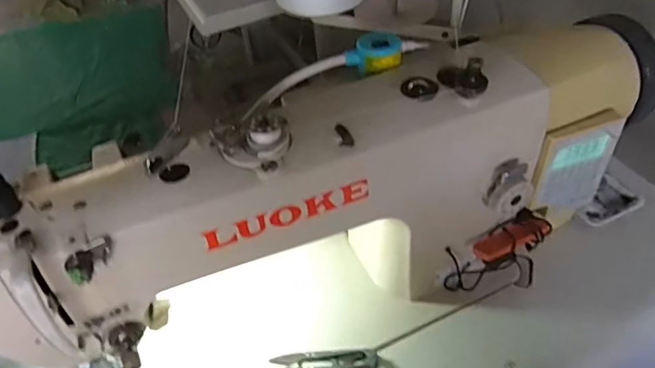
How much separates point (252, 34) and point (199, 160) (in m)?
1.988

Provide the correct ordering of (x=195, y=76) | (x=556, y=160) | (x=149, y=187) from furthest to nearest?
(x=195, y=76) > (x=556, y=160) > (x=149, y=187)

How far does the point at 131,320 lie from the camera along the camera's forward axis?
374 millimetres

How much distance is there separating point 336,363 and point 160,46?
2237 millimetres

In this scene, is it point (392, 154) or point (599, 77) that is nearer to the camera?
point (392, 154)

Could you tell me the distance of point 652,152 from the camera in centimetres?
82.5

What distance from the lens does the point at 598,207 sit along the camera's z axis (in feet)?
1.969

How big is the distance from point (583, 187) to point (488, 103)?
0.181 m

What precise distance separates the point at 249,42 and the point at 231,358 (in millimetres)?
1935

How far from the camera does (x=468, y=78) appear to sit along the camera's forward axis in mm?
389

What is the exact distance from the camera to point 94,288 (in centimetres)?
34.2

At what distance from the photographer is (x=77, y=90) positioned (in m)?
2.323

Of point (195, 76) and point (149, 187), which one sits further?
point (195, 76)

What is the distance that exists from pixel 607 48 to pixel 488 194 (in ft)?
0.568

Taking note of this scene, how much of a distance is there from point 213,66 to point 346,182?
7.439 feet

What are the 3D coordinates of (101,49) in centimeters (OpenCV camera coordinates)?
(-114.5, -68.4, 256.9)

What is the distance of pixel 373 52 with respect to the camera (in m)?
0.452

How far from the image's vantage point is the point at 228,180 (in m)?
0.355

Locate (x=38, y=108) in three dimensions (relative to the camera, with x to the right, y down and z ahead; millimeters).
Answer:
(-1277, -336, 2238)

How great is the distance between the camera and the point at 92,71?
2.433 meters

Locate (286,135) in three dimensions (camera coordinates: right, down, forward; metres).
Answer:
(-0.030, -0.035, 0.369)

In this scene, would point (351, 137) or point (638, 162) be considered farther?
point (638, 162)

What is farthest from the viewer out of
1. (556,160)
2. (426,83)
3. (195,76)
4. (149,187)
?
(195,76)
